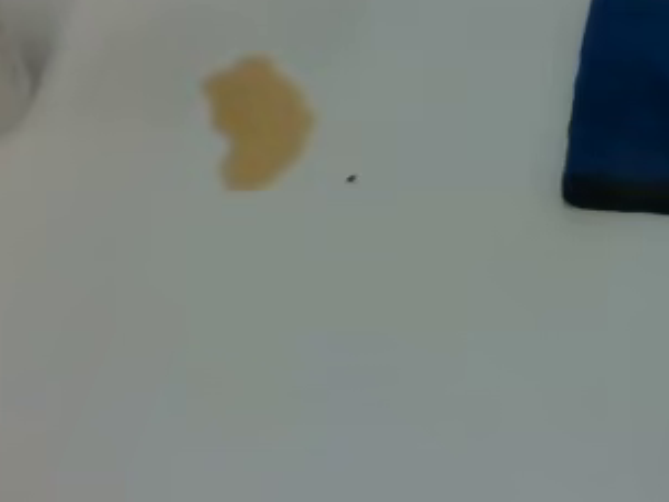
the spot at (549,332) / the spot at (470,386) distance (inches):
1.6
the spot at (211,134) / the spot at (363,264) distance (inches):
4.2
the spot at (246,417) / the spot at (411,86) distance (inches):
7.2
